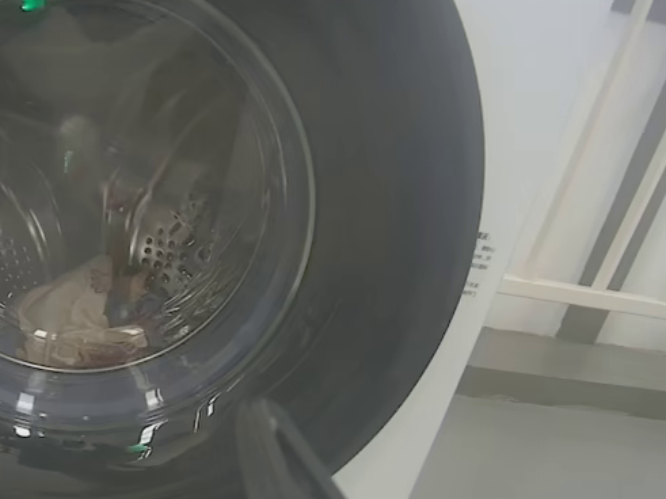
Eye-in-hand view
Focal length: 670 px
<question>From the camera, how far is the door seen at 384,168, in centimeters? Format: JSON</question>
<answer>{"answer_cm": 40.3}</answer>
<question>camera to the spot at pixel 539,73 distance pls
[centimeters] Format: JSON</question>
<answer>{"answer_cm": 44.9}</answer>
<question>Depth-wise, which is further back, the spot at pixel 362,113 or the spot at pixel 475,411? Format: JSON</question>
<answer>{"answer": "spot at pixel 475,411"}</answer>
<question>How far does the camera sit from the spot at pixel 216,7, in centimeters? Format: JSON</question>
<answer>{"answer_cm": 35.8}</answer>
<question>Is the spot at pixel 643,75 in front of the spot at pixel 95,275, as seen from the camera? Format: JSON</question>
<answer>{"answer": false}</answer>
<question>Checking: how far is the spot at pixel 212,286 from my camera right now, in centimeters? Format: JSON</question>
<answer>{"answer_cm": 45.4}</answer>
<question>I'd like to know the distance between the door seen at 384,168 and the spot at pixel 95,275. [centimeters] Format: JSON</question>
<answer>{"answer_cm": 19.7}</answer>
